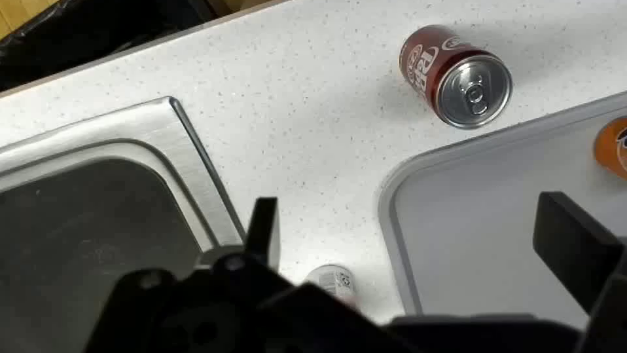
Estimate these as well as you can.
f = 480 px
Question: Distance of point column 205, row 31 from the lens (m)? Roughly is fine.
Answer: Estimated at 0.40 m.

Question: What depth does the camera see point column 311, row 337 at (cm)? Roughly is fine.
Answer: It's about 9 cm away.

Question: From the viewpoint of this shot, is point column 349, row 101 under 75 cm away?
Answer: Yes.

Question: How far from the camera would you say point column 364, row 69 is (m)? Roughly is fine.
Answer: Its depth is about 0.43 m.

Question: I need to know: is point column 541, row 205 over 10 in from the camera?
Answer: No.

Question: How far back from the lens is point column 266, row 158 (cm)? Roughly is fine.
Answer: About 46 cm.

